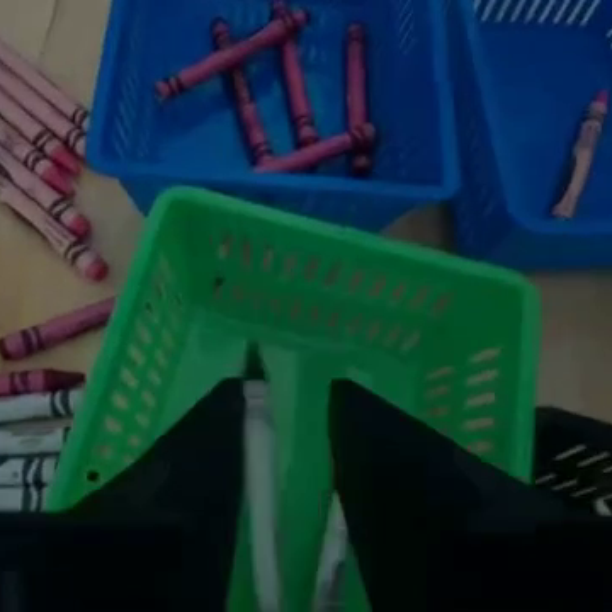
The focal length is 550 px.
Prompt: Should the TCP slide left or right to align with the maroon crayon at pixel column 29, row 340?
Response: Relative to the end effector, the maroon crayon at pixel column 29, row 340 falls on the left.

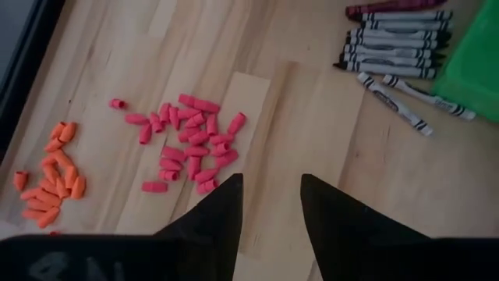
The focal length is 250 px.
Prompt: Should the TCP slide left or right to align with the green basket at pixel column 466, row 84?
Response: Relative to the end effector, the green basket at pixel column 466, row 84 falls on the right.

